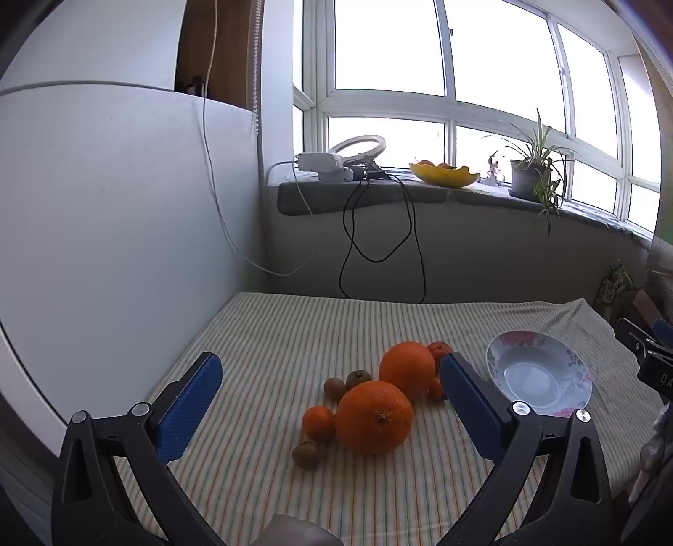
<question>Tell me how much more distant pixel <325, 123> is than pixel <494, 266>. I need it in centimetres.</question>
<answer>My estimate is 56.5 cm.</answer>
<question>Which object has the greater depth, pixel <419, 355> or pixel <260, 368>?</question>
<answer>Looks like pixel <260, 368>.</answer>
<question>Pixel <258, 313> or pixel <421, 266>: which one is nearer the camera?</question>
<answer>Pixel <258, 313> is nearer the lens.</answer>
